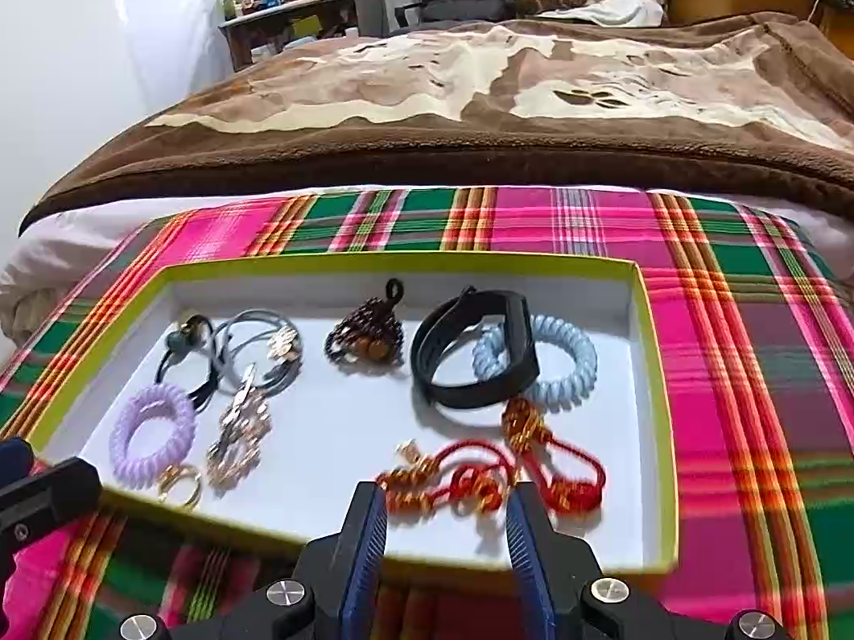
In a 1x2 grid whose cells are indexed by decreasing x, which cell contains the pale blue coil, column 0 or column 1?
Column 0

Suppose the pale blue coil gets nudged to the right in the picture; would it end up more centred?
No

